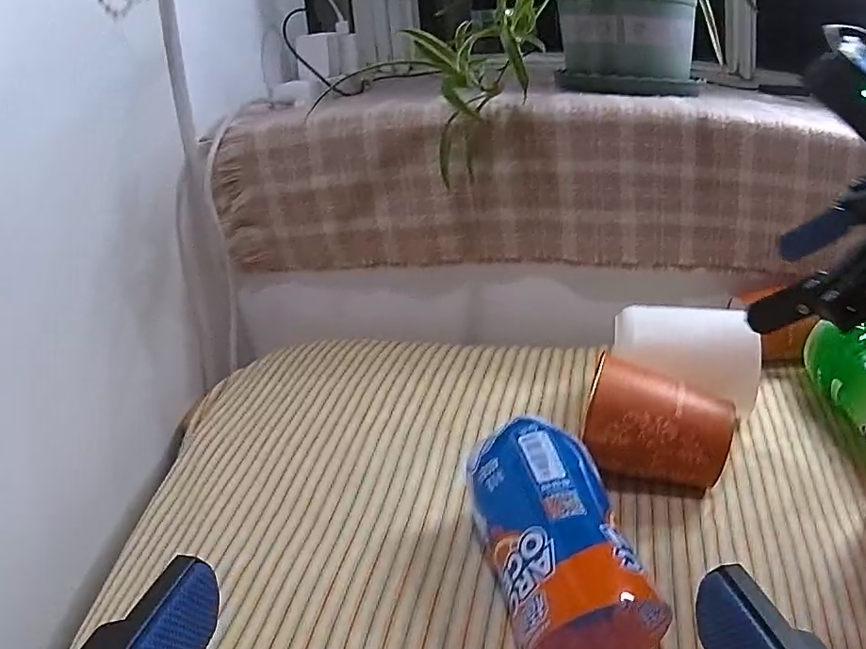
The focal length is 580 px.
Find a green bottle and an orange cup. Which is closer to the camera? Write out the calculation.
Green bottle: pixel (850, 365), depth ≈ 33.1 cm
Orange cup: pixel (650, 429), depth ≈ 29.6 cm
Comparison: 29.6 < 33.1
Answer: orange cup
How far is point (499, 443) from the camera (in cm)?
27.8
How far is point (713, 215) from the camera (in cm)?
40.4
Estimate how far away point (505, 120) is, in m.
0.391
